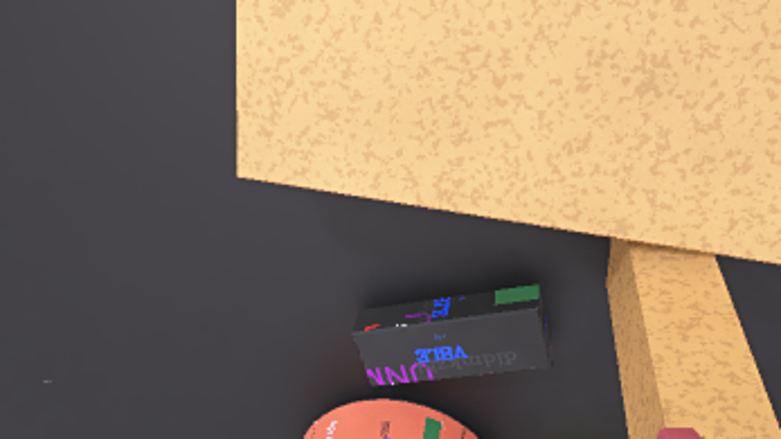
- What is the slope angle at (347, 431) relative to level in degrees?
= 90
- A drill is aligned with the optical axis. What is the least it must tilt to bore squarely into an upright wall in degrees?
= 60
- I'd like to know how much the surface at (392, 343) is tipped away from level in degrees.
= 0
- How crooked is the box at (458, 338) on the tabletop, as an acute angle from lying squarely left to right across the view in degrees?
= 16
